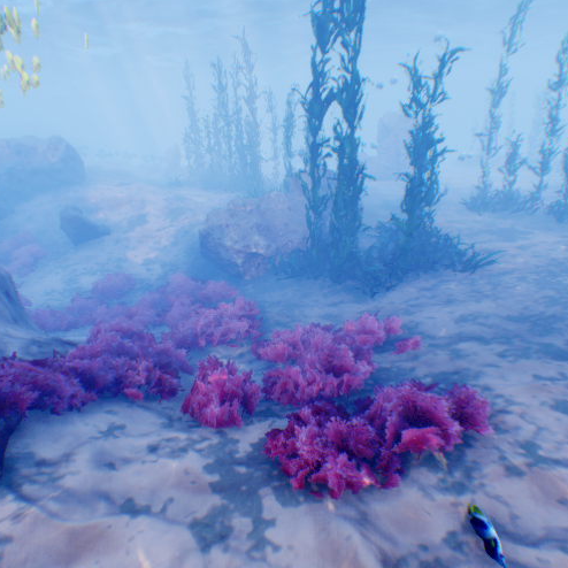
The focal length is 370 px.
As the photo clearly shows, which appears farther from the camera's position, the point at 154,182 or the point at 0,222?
the point at 154,182

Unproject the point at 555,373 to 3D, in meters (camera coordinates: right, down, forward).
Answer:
(3.75, 1.23, 5.34)

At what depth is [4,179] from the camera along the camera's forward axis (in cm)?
1895

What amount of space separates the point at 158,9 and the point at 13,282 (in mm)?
29359

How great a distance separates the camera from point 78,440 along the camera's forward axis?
3752 mm

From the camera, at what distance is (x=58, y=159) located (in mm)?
20281

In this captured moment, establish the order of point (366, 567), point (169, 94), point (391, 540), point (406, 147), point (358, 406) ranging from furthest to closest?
point (169, 94) > point (406, 147) > point (358, 406) > point (391, 540) > point (366, 567)

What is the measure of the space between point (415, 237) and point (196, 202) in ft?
37.7

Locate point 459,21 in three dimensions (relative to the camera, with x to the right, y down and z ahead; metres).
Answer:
(16.13, -24.36, 35.02)

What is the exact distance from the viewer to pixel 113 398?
4972 millimetres

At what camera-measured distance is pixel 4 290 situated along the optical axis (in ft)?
24.3

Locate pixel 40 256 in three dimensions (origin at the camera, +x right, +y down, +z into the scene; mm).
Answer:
(-10428, -1161, 15152)

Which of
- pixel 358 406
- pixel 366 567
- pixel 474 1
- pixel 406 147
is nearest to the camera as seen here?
pixel 366 567

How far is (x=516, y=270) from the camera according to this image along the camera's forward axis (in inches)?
377

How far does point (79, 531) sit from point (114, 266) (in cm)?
1330

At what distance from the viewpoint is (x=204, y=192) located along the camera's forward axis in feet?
74.1

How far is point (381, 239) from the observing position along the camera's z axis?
1253 centimetres

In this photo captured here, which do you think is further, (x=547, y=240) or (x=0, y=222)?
(x=0, y=222)

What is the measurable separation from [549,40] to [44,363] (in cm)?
5962

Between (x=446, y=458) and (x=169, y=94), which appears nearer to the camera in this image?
(x=446, y=458)

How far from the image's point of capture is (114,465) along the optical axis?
11.6ft

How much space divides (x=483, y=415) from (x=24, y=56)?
2158 inches

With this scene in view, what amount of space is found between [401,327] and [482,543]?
5128mm
